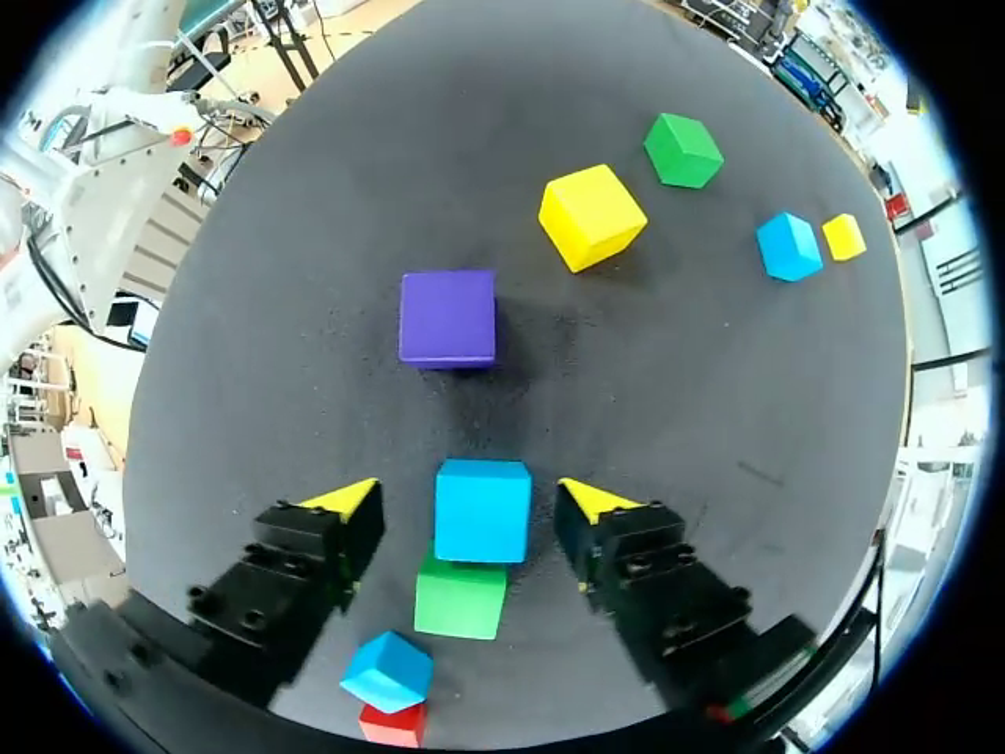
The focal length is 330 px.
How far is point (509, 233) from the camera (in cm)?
13.6
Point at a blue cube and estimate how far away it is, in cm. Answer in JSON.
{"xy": [482, 512], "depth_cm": 9.4}
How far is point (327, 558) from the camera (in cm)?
6.1
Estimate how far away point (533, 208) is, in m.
0.137
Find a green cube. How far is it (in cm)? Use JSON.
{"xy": [462, 600], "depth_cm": 9.1}
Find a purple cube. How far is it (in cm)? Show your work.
Pixel: (448, 318)
Opposite edges: (399, 320), (495, 320)
Span in pixels = 495 - 399 = 96 px
Real span ≈ 3.0 cm
Depth = focal length * real span / span in pixels = 330 * 3.0 / 96 = 10.3 cm
